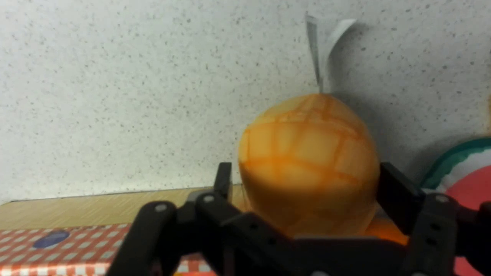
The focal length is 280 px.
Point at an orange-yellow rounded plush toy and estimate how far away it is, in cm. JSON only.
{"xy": [309, 167], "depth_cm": 12.6}
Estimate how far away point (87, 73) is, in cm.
20.2
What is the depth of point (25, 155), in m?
0.241
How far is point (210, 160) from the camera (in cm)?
22.3
